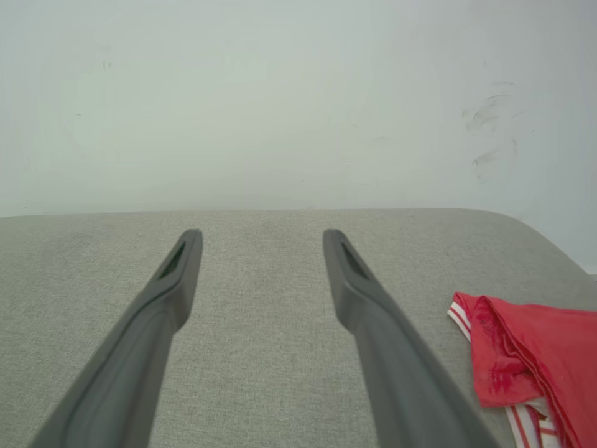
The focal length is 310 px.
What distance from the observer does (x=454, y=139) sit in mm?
648

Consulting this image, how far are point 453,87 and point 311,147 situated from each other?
11.12 inches

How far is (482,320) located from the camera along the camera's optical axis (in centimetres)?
29.3

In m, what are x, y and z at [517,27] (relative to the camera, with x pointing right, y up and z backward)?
(0.377, 0.341, -0.548)

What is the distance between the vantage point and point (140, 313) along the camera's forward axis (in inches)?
2.66

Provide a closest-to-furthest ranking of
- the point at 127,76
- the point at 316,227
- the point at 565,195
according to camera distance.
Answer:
the point at 316,227 < the point at 127,76 < the point at 565,195

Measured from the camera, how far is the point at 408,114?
2.041 ft

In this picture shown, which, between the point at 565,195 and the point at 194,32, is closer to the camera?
the point at 194,32

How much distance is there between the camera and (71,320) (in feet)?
0.979

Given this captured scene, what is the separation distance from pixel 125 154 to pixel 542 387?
2.522ft

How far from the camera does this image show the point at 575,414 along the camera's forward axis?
0.205m

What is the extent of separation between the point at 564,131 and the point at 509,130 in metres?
0.108

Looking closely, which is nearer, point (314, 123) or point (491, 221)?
point (491, 221)

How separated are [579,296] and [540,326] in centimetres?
14.8

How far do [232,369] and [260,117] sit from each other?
0.502m

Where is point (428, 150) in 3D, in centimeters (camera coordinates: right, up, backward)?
(26.5, 15.4, -65.9)

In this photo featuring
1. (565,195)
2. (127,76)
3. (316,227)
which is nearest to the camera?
(316,227)

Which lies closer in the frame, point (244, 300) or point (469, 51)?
point (244, 300)

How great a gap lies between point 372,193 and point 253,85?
348 millimetres

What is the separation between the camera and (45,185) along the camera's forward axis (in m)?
0.699

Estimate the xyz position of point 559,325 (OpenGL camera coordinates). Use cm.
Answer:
(20.8, -8.1, -26.2)

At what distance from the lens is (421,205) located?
2.380ft

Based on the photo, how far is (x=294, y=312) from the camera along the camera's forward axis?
1.033 feet
